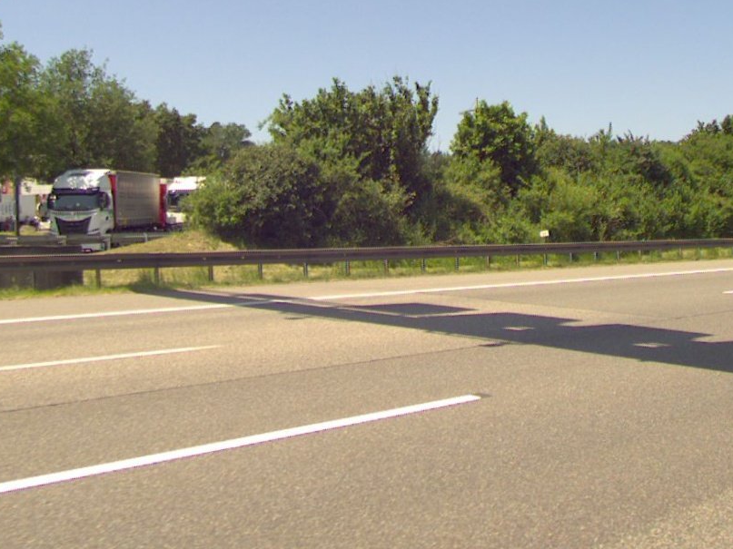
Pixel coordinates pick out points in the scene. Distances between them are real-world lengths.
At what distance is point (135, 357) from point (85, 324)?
3053 mm

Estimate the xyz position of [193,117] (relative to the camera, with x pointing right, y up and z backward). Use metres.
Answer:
(-14.93, 12.97, -76.18)

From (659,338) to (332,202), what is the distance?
19463 millimetres

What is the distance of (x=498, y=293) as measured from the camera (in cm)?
1730

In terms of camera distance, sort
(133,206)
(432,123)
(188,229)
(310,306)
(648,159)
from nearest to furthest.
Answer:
(310,306) → (188,229) → (432,123) → (648,159) → (133,206)

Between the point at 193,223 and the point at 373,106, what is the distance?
841 centimetres

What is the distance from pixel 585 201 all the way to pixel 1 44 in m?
27.5

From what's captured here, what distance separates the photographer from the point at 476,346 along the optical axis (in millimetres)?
10231

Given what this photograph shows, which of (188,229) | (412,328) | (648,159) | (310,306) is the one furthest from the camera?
(648,159)

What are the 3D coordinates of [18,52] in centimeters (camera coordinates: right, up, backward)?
(-1649, 1014, -4151)

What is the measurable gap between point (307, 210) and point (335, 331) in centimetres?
1721

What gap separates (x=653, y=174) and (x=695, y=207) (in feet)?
8.15

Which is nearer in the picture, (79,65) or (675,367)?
(675,367)

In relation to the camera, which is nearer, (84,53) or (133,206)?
(133,206)

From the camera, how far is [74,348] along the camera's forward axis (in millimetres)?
9963

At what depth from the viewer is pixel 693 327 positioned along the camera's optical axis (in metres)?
12.3

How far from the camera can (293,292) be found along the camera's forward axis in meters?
17.4

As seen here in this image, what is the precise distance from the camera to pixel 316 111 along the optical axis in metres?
31.4

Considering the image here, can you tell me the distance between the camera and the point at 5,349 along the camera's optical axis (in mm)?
9767

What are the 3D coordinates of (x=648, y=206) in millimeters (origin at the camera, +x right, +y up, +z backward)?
(12773, 2995, -41452)

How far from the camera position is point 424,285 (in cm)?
1931

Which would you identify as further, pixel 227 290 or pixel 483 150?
pixel 483 150

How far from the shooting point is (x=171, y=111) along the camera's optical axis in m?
70.5
